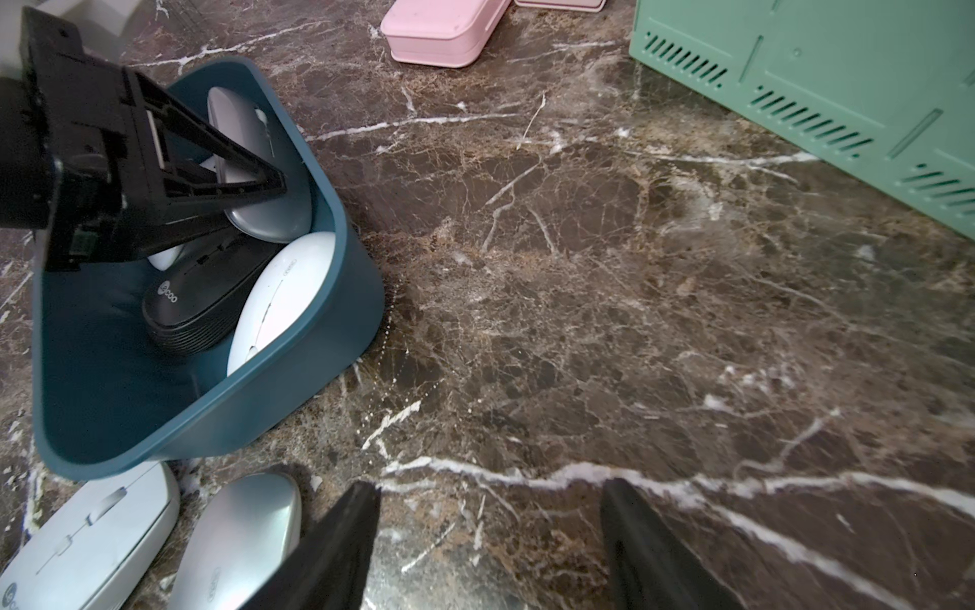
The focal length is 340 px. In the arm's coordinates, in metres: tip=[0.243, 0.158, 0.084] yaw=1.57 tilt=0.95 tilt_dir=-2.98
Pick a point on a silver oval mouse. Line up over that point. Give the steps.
Silver oval mouse: at (245, 532)
Going straight down, the gripper lands at: (520, 497)
Offset right in the image ~ -0.127 m
Offset up in the image ~ -0.015 m
Image right, in the arm's axes = (cos(yaw), sin(yaw)) = (cos(1.57), sin(1.57)) = (0.001, 1.000)
Image up, in the arm's axes = (-sin(yaw), cos(yaw)) = (-1.000, 0.001)
Move = offset right * image right + offset up * image up = -0.127 * (0.001, 1.000) + (-0.015) * (-1.000, 0.001) = (0.015, -0.127) m
Goal = tip + move = (0.243, 0.158) + (0.015, -0.127) = (0.258, 0.031) m
Length of the move = sqrt(0.015**2 + (-0.127)**2) = 0.128 m
Lined up already (within 0.02 m)? 0.128 >= 0.02, so no
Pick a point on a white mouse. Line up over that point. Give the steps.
White mouse: at (292, 276)
Going straight down, the gripper lands at: (520, 497)
Offset right in the image ~ -0.121 m
Offset up in the image ~ 0.103 m
Image right, in the arm's axes = (cos(yaw), sin(yaw)) = (cos(1.57), sin(1.57)) = (0.001, 1.000)
Image up, in the arm's axes = (-sin(yaw), cos(yaw)) = (-1.000, 0.001)
Move = offset right * image right + offset up * image up = -0.121 * (0.001, 1.000) + 0.103 * (-1.000, 0.001) = (-0.103, -0.121) m
Goal = tip + move = (0.243, 0.158) + (-0.103, -0.121) = (0.140, 0.037) m
Length of the move = sqrt((-0.103)**2 + (-0.121)**2) = 0.159 m
Lined up already (within 0.02 m)? 0.159 >= 0.02, so no
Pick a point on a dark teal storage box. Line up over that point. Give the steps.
Dark teal storage box: at (127, 405)
Going straight down, the gripper lands at: (520, 497)
Offset right in the image ~ -0.200 m
Offset up in the image ~ 0.038 m
Image right, in the arm's axes = (cos(yaw), sin(yaw)) = (cos(1.57), sin(1.57)) = (0.001, 1.000)
Image up, in the arm's axes = (-sin(yaw), cos(yaw)) = (-1.000, 0.001)
Move = offset right * image right + offset up * image up = -0.200 * (0.001, 1.000) + 0.038 * (-1.000, 0.001) = (-0.038, -0.200) m
Goal = tip + move = (0.243, 0.158) + (-0.038, -0.200) = (0.205, -0.042) m
Length of the move = sqrt((-0.038)**2 + (-0.200)**2) = 0.204 m
Lined up already (within 0.02 m)? 0.204 >= 0.02, so no
